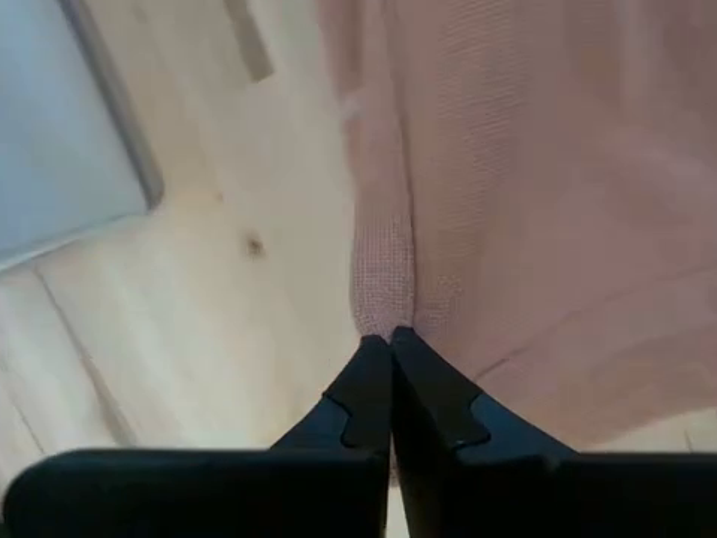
Determine whether the surface at 614,208 is positioned at a distance of less than 7.7 cm from the camera. Reply YES or NO.
=> NO
From the camera's point of view, is the surface at 6,91 or the surface at 148,260 farther away?
=> The surface at 148,260 is further away.
Tell me the distance from the viewpoint to the surface at 277,410. No need to be exact.
=> Roughly 22 cm from the viewpoint.
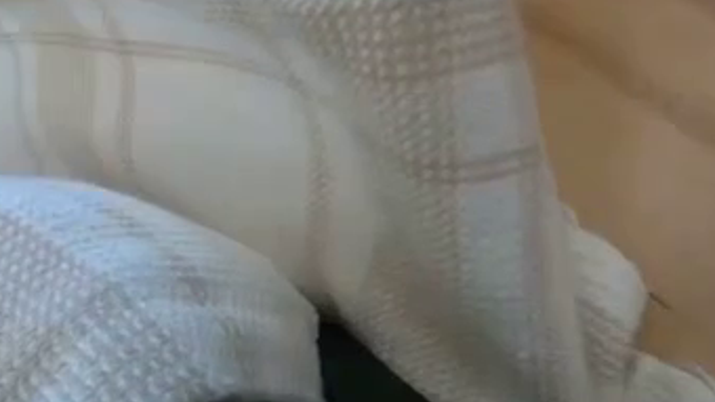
Determine whether the surface at 356,392 is positioned at a distance of less than 4 cm from the camera. Reply YES or NO.
=> NO
Tell me the distance from the viewpoint to the surface at 678,45. No need to be exact.
=> Roughly 9 cm from the viewpoint.
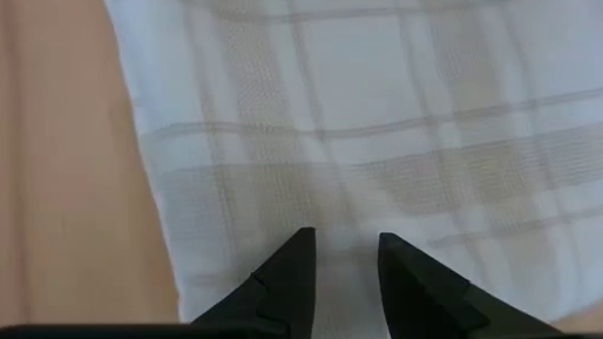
Determine whether the surface at 82,252 is positioned at a distance of less than 7.4 cm from the camera. Reply YES or NO.
=> NO
Tell me the distance from the viewpoint to the surface at 129,302. No need to be exact.
=> Roughly 12 cm from the viewpoint.
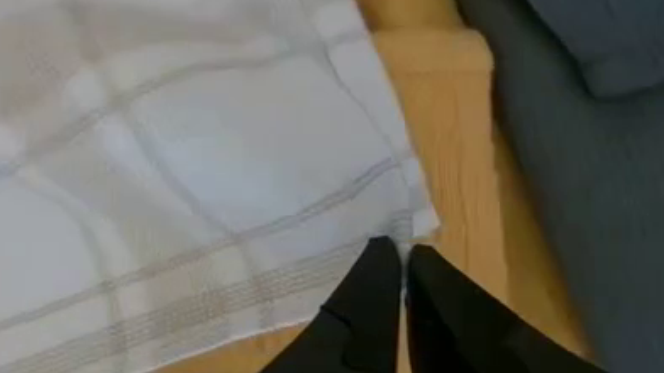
Determine whether the surface at 58,112 is positioned at a distance of less than 30 cm from the camera. Reply YES or NO.
=> YES
Tell me the distance from the viewpoint to the surface at 90,322. No need to be exact.
=> Roughly 15 cm from the viewpoint.
